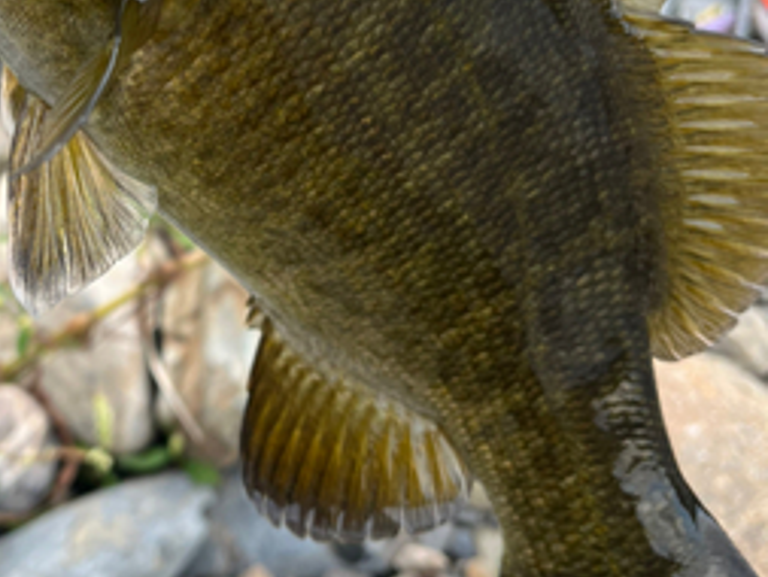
From this photo, how wide is the white rock at (101, 368)?
A: 0.033 metres B: 0.092 metres C: 0.020 metres D: 0.055 metres
A

